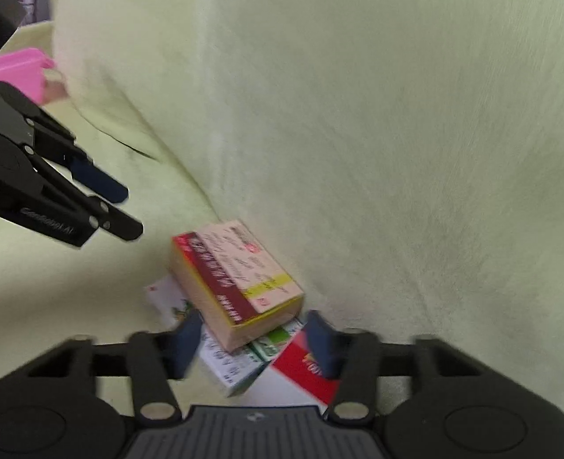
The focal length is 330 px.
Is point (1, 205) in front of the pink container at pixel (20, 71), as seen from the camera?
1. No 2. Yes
2. Yes
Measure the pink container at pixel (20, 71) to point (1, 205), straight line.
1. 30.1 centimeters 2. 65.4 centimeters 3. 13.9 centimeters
2. 65.4 centimeters
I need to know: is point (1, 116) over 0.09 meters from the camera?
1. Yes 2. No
1. Yes
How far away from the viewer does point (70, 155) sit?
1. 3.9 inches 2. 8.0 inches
2. 8.0 inches
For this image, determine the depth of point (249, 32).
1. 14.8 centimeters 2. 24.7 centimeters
2. 24.7 centimeters
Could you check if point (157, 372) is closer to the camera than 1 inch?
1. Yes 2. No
2. No
